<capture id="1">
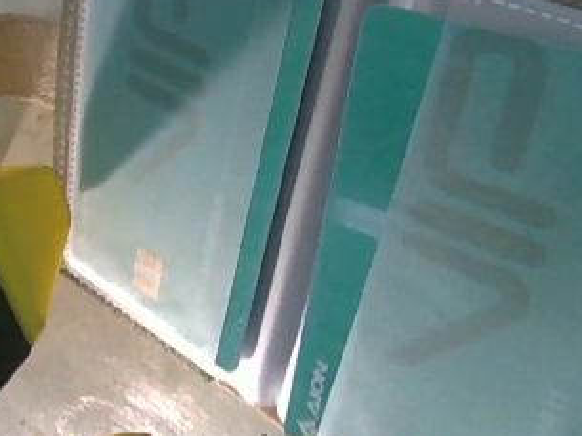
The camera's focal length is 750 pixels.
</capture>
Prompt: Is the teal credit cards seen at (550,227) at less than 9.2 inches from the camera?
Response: yes

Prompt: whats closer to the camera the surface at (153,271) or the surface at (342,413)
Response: That's the surface at (342,413).

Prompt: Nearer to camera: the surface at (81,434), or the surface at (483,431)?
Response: Closer: the surface at (483,431)

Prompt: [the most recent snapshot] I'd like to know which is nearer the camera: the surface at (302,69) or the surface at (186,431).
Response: The surface at (302,69) is closer to the camera.

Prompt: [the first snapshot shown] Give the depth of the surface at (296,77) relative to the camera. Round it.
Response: Maybe 5 inches.

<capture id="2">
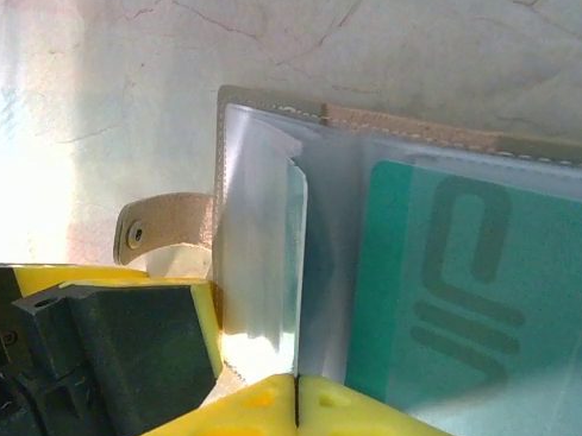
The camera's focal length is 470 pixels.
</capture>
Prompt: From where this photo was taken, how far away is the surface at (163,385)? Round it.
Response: I'd estimate 6 inches.

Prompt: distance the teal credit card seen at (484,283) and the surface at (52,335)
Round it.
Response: Just about 4 inches.

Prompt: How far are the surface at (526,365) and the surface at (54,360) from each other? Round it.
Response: I'd say 5 inches.

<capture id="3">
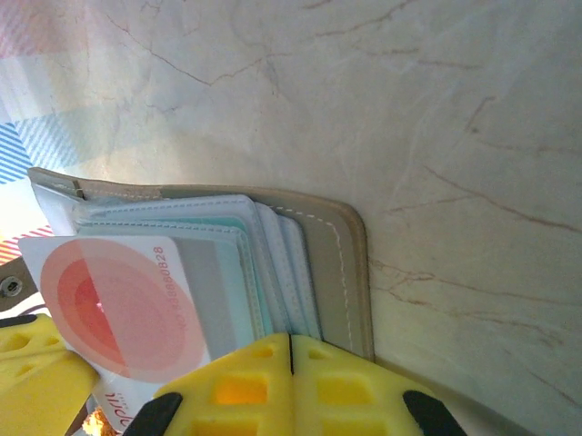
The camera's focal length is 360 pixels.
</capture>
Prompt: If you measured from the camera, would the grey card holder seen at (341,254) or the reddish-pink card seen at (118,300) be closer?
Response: The nearer one is the grey card holder.

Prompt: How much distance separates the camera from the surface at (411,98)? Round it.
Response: 2 inches from the camera.

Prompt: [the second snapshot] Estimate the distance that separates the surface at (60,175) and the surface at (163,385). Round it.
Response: It comes to 8 inches.

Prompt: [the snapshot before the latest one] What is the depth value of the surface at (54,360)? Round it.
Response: About 5 inches.

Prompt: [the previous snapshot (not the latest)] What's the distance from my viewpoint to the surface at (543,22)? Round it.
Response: Its depth is about 4 inches.

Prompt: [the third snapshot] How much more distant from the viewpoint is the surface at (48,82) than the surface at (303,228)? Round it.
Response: About 6 inches further away.

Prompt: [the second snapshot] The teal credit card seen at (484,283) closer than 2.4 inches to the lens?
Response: no

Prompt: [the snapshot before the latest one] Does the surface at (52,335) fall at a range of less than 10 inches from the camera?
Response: yes

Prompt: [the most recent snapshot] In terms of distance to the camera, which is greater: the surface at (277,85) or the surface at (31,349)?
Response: Looks like the surface at (31,349).

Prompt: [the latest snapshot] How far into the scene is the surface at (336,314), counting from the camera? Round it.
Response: Estimated at 3 inches.

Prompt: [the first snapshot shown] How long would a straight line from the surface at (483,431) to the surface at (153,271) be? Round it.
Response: Roughly 3 inches in a straight line.

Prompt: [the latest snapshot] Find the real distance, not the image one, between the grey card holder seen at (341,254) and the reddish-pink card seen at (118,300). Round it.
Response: Somewhere around 3 inches.

